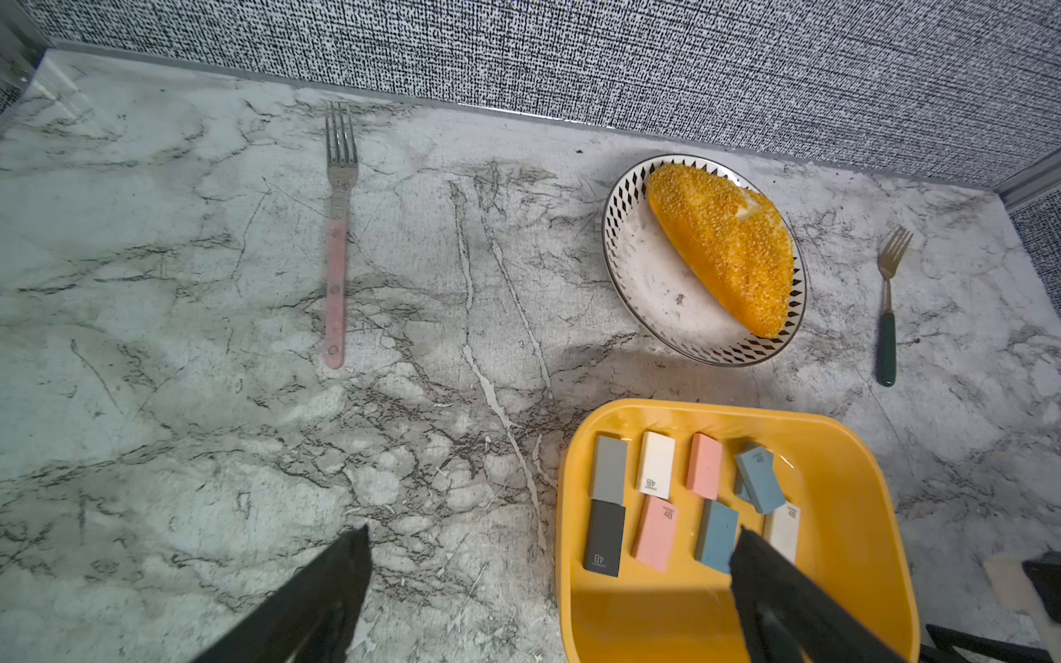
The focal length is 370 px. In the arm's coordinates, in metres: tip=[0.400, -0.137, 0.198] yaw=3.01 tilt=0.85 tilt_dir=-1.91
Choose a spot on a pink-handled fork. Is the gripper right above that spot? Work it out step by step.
Pink-handled fork: pixel (336, 275)
Spot straight below the gripper: (483, 509)
Error right in the picture: about -0.124 m
Error up in the picture: about 0.162 m
Picture right, in the arm's axes = (cos(yaw), sin(yaw)) = (cos(3.01), sin(3.01)) = (-0.991, 0.131)
Picture up, in the arm's axes = (-sin(yaw), cos(yaw)) = (-0.131, -0.991)
Move = error right * picture right + error up * picture up = -0.124 * (-0.991, 0.131) + 0.162 * (-0.131, -0.991) = (0.102, -0.177) m
Goal = tip + move = (0.400, -0.137) + (0.102, -0.177) = (0.502, -0.314) m
Distance to move = sqrt(0.102^2 + (-0.177)^2) = 0.204 m
Lined up (within 0.02 m)? 0.204 >= 0.02, so no
